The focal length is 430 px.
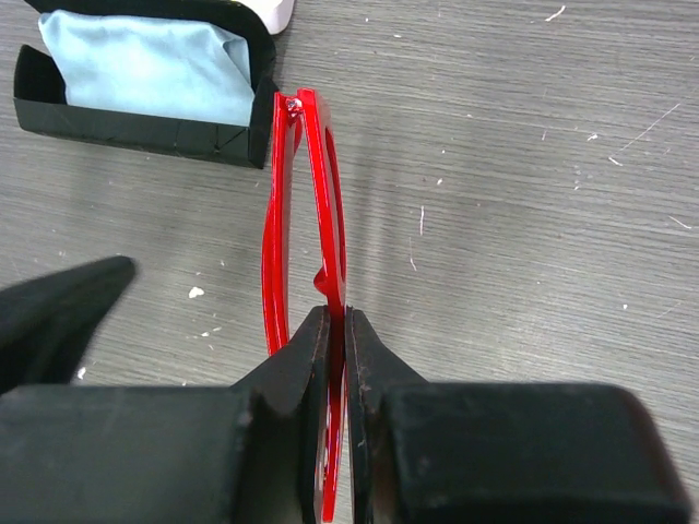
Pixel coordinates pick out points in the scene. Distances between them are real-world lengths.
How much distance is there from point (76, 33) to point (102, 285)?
0.657 ft

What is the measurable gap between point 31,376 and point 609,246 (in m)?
0.273

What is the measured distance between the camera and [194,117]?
10.73 inches

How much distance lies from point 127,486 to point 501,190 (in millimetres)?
248

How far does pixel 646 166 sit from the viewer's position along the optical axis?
0.761 feet

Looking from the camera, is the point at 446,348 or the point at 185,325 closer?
the point at 446,348

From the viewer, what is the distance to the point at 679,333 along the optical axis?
0.231m

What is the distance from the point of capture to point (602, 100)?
0.770ft

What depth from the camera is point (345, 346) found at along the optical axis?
12.2 centimetres

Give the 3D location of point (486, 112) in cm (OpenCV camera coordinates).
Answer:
(8.2, -8.9, 24.6)

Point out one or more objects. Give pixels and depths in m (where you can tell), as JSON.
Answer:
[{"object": "case", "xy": [142, 76], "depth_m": 0.271}, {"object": "sunglasses", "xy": [317, 197]}]

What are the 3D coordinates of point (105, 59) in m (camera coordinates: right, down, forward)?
(-0.152, -0.132, 0.271)

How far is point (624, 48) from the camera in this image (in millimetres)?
232

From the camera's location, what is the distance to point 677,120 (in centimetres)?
22.8

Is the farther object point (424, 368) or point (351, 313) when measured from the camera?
point (424, 368)

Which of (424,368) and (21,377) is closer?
(21,377)

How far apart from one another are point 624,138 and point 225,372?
0.275 meters

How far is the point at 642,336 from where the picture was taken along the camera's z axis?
23.5 cm
